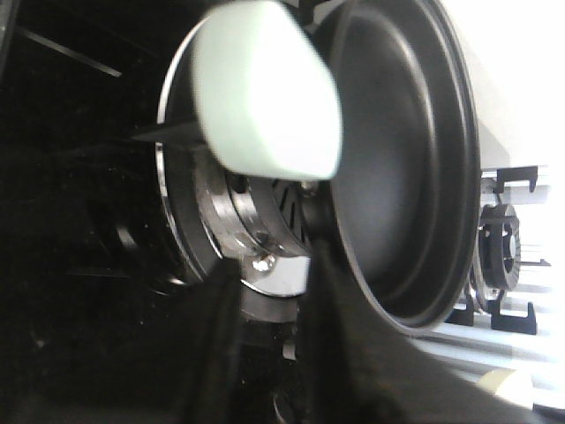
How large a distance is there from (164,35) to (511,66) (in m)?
0.623

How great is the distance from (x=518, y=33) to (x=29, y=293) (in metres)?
0.634

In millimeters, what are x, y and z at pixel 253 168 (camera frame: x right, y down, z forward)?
(-5, -5, 81)

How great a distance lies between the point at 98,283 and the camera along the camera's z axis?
0.173 m

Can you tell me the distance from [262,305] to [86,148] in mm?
118

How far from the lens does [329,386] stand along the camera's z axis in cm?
8.3

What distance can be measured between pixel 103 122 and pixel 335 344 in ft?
0.457

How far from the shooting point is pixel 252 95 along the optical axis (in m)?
0.068

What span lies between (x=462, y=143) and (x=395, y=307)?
0.119 m

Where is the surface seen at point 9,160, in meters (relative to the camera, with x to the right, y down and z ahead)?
(-0.095, -0.011, 0.151)

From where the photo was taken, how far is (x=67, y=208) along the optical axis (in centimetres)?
16.5

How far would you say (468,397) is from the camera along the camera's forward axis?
0.063 meters

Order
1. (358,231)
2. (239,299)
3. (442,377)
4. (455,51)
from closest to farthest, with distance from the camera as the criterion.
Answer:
(442,377)
(239,299)
(358,231)
(455,51)

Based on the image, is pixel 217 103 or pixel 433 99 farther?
pixel 433 99

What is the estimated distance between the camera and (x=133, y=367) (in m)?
0.067

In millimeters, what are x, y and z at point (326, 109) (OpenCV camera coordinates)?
(10, -20, 103)

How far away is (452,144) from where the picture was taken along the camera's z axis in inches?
10.53

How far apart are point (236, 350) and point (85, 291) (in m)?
0.092

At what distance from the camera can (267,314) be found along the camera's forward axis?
23.3 cm

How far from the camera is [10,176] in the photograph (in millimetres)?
151

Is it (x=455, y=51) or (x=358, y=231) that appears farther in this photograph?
(x=455, y=51)

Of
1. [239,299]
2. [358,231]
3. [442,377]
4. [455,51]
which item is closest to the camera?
[442,377]

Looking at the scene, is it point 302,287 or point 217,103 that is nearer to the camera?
point 217,103
